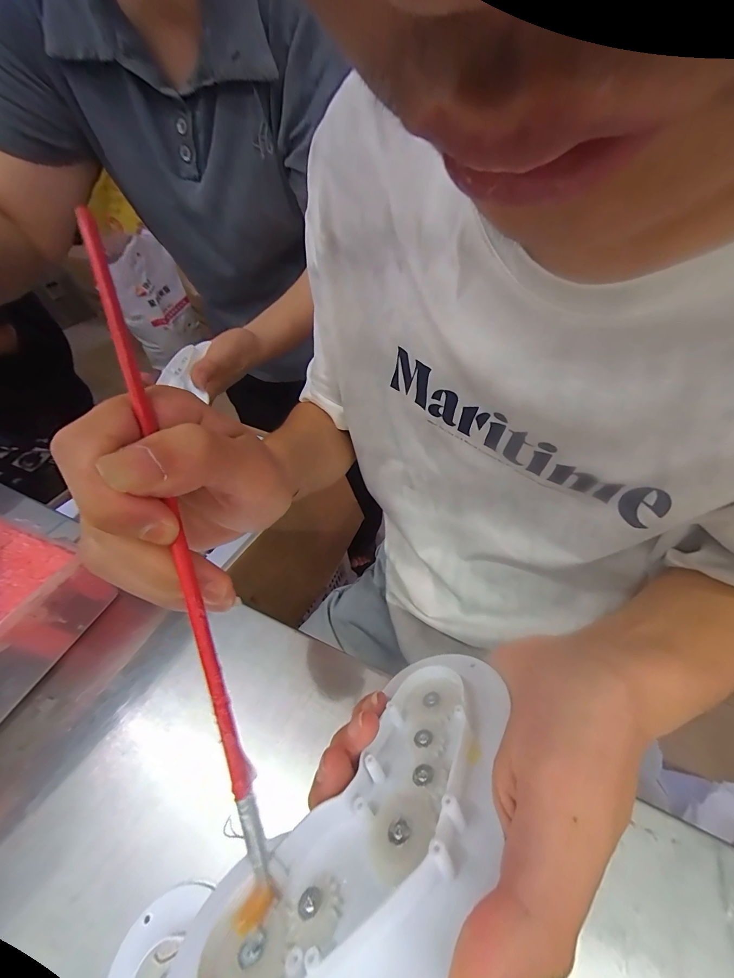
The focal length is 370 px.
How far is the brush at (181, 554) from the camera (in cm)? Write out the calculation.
Edges: (98, 231), (255, 928)
Physical size across the view ≈ 24.8 cm
Apparent size = sqrt((255 - 98)^2 + (928 - 231)^2) = 714 px
Distance from the camera = focal length * physical size / apparent size = 370 * 24.8 / 714 = 12.9 cm
